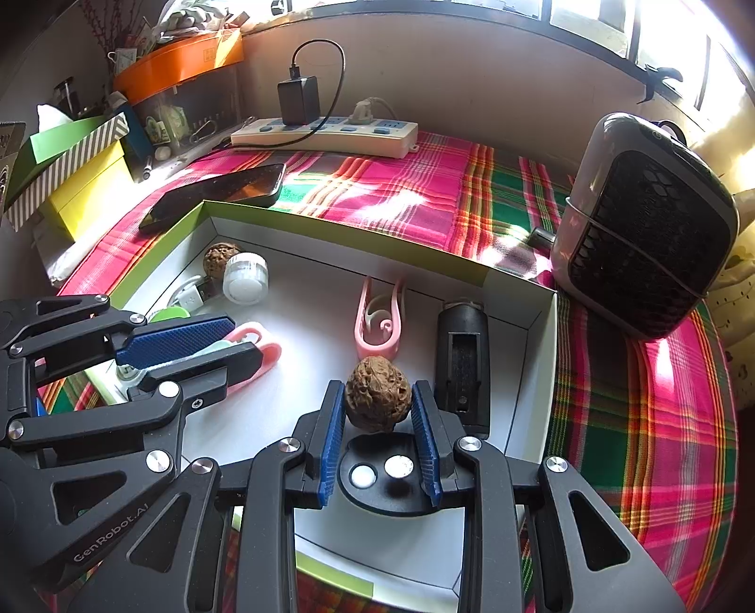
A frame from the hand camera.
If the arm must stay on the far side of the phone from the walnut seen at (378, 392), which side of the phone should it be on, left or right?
left

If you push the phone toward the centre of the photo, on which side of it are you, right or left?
left

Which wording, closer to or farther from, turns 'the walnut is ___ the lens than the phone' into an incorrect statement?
farther from

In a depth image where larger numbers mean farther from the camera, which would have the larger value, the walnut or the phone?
the phone

